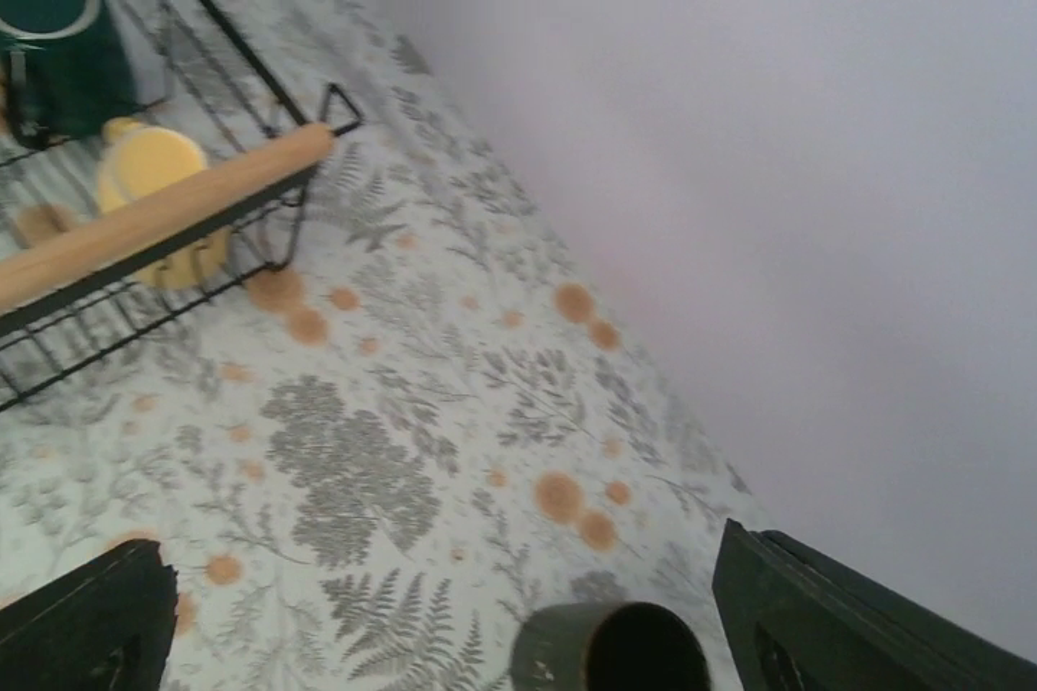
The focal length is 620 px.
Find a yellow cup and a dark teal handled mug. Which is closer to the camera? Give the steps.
Yellow cup: at (153, 157), depth ≈ 35.9 cm
Dark teal handled mug: at (55, 39), depth ≈ 39.9 cm
Depths: 35.9 < 39.9
Closer: yellow cup
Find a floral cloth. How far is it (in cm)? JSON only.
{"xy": [411, 461], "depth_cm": 47.0}
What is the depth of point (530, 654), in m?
0.403
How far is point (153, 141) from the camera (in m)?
0.361
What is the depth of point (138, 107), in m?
0.505
